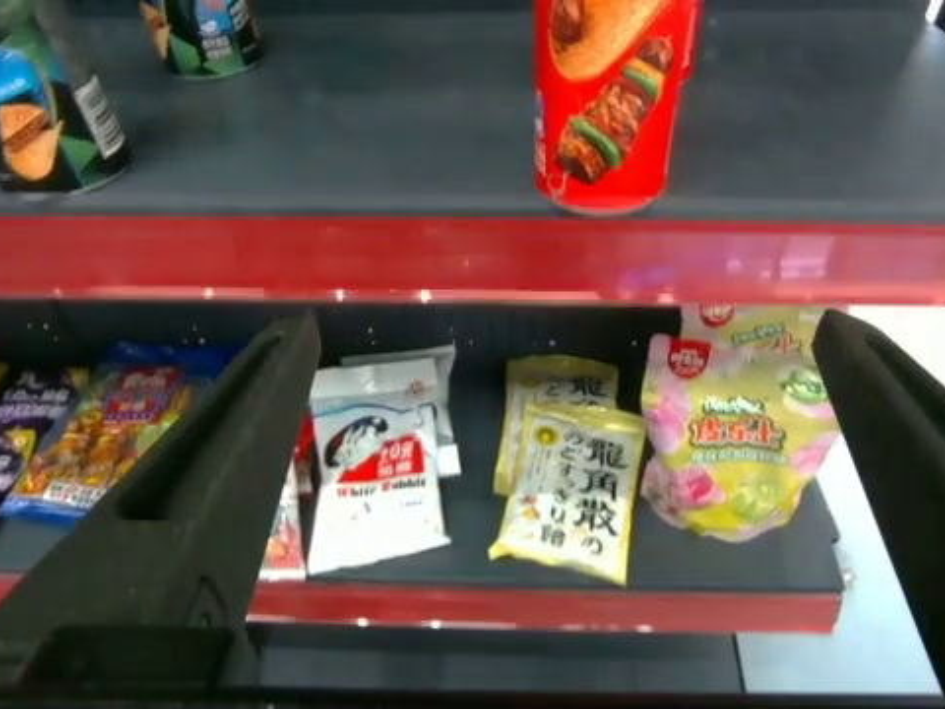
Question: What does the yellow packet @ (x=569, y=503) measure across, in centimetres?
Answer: 11.8

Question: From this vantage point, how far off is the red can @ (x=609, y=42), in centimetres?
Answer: 24.7

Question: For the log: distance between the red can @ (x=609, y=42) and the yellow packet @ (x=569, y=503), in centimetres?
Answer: 46.7

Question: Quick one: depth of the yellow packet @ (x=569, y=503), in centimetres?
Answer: 63.0

